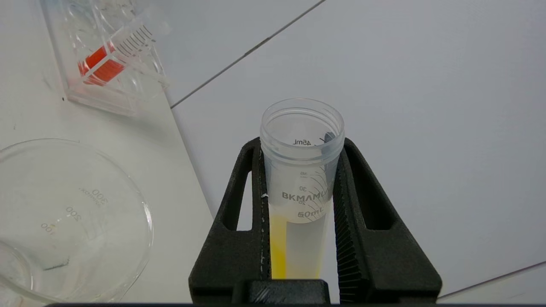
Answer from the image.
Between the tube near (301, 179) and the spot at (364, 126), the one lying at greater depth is the spot at (364, 126).
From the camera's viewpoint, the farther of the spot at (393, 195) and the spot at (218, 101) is the spot at (218, 101).
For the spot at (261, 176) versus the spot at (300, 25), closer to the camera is the spot at (261, 176).
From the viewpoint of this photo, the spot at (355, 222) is 84 millimeters away.
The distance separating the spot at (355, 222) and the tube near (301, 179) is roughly 31 millimeters.
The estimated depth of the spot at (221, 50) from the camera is 435 millimeters.
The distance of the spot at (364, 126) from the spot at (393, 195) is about 92 millimeters.
